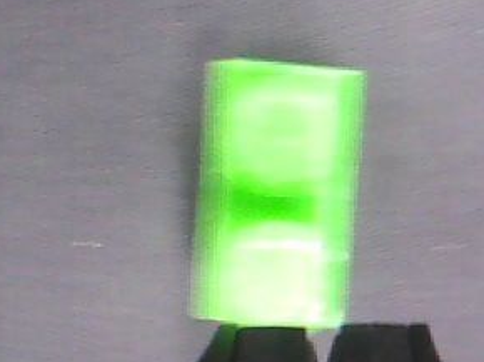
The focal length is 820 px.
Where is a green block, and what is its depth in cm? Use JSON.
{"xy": [281, 140], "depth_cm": 17.2}
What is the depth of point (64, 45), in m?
0.21
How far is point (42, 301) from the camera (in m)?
0.22
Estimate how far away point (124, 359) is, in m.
0.23
